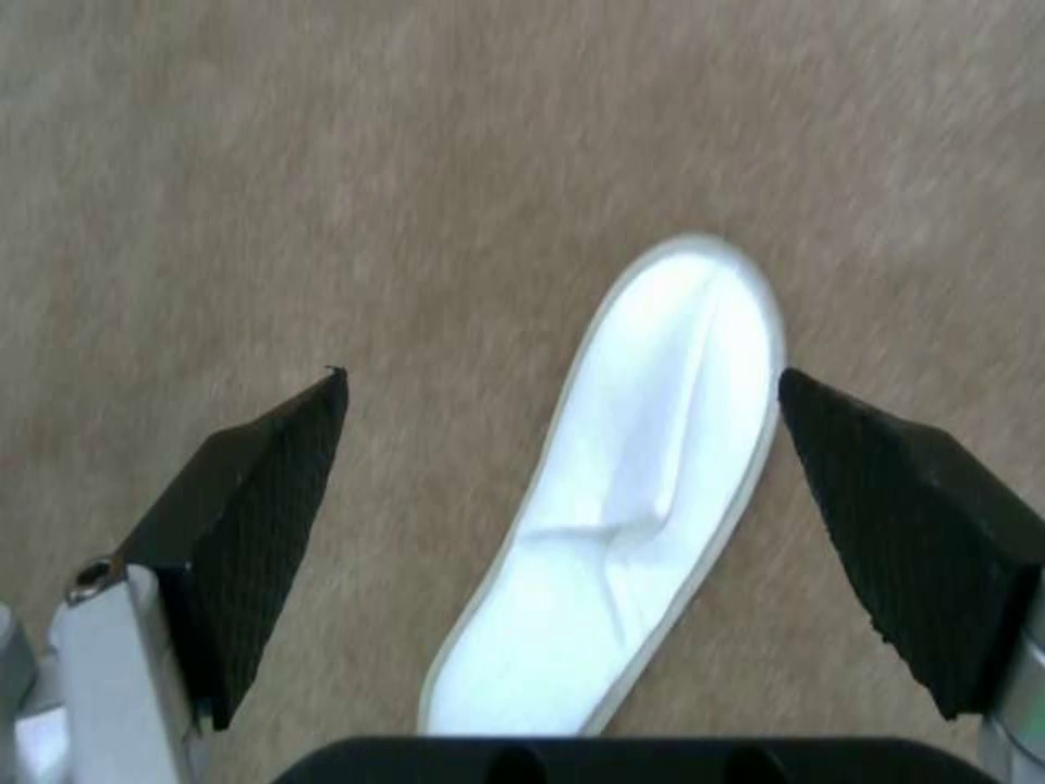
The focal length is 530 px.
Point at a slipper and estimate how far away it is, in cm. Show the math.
Position in the image: (632, 490)
Opposite edges: (535, 470), (718, 556)
Size in pixels = sqrt((718 - 535)^2 + (556 - 470)^2) = 202 px
True size ≈ 12.3 cm
Depth = focal length * true size / size in pixels = 530 * 12.3 / 202 = 32.3 cm
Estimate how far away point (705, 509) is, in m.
0.320
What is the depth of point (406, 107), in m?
0.486
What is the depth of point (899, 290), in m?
0.325
